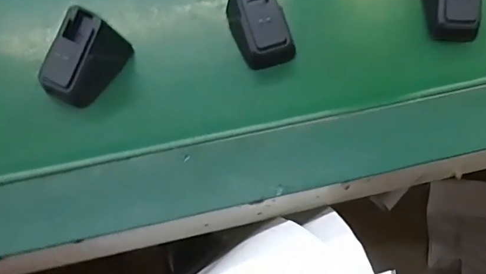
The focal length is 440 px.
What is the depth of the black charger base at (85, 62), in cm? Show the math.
Endpoints: (103, 19), (62, 101)
Actual size ≈ 6.9 cm
Size in the image = sqrt((103 - 62)^2 + (101 - 19)^2) = 92 px
Distance = focal length * actual size / size in the image = 440 * 6.9 / 92 = 33.0 cm
